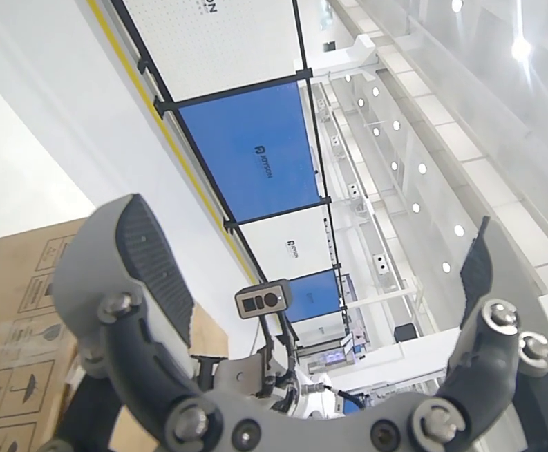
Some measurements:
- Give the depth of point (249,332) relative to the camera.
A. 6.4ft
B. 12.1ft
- B
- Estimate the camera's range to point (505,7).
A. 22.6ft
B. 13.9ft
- B
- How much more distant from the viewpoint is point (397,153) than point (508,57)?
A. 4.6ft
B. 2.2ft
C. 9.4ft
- C
